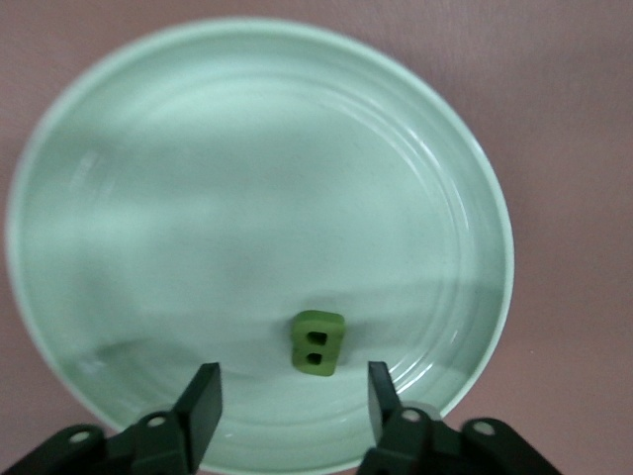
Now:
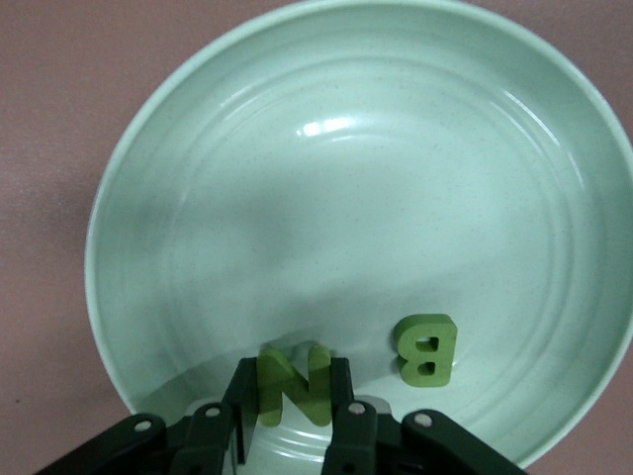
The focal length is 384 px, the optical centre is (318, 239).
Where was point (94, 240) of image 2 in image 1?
[19, 199]
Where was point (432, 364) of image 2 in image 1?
[319, 356]
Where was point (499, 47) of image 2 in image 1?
[401, 89]
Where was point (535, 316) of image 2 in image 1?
[420, 330]
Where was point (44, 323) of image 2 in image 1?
out of view
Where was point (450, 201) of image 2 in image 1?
[355, 216]
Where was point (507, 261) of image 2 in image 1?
[401, 278]
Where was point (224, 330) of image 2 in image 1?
[140, 293]
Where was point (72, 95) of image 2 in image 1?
[20, 59]
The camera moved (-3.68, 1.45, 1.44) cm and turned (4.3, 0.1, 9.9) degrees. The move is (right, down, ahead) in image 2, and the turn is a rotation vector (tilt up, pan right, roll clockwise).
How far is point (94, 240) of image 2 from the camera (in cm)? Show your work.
Match in image 1: (19, 199)
Lens distortion: small
With the camera's turn undone = (19, 199) rotated by (-4.3, -0.1, -9.9) degrees = (18, 280)
Shift in x = 18 - 94 = -76 px
Pixels from centre = 18 - 318 = -300 px
Depth = (focal length * move right - pixels from centre * move ahead) / shift = (384 * (-3.68) - (-300) * 1.44) / (-76) = (-1413.12 - (-432)) / (-76) = -981.12 / (-76) = 12.9 cm
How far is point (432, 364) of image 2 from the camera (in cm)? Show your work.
Match in image 1: (319, 356)
Lens distortion: small
With the camera's turn undone = (319, 356) rotated by (-4.3, -0.1, -9.9) degrees = (342, 386)
Shift in x = 342 - 432 = -90 px
Pixels from centre = 342 - 318 = 24 px
Depth = (focal length * move right - pixels from centre * move ahead) / shift = (384 * (-3.68) - 24 * 1.44) / (-90) = (-1413.12 - 34.56) / (-90) = -1447.68 / (-90) = 16.1 cm
